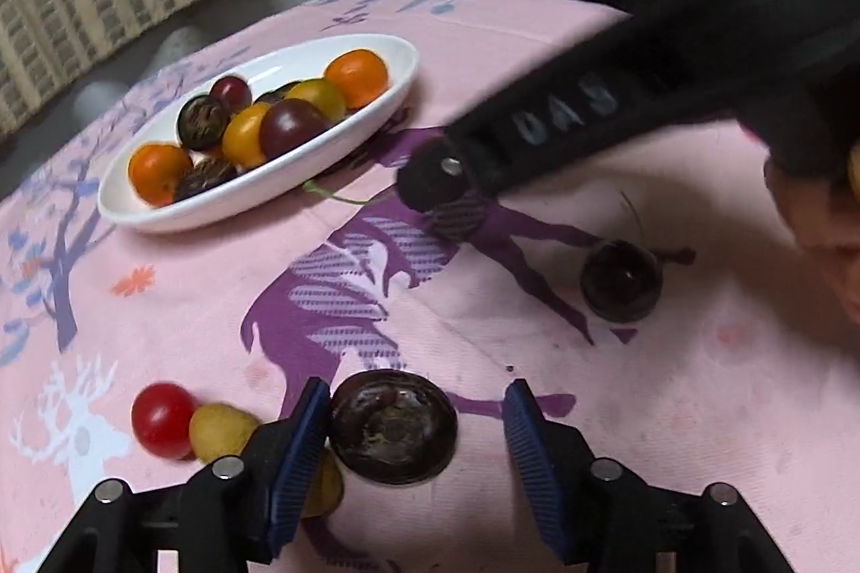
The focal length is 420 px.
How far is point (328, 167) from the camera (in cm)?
21.4
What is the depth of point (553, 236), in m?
0.17
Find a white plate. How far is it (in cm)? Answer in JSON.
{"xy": [299, 62], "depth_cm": 34.2}
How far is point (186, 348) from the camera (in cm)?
16.8
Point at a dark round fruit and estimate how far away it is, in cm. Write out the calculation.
Location: (393, 423)
Edge pixels: (330, 423), (456, 431)
Span in the image = √((456 − 330)² + (431 − 423)²) = 126 px
Real span ≈ 3.6 cm
Depth = focal length × real span ÷ span in the image = 420 × 3.6 ÷ 126 = 12.0 cm
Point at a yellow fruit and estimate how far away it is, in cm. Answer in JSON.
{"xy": [325, 494], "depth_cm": 11.2}
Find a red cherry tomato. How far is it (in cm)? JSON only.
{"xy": [163, 408], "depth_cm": 12.4}
